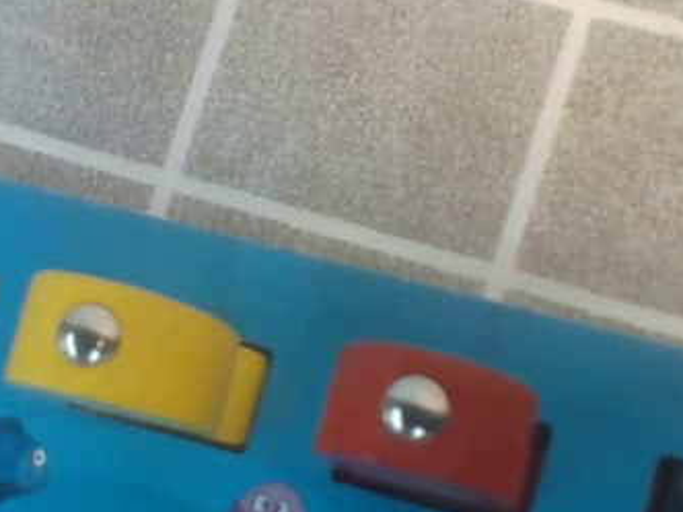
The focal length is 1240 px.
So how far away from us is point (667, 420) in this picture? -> 15.0 cm
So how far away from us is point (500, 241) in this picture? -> 16.5 cm
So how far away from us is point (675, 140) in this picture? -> 16.4 cm
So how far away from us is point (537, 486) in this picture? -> 15.0 cm
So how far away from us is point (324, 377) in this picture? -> 15.7 cm
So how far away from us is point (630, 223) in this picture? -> 16.3 cm
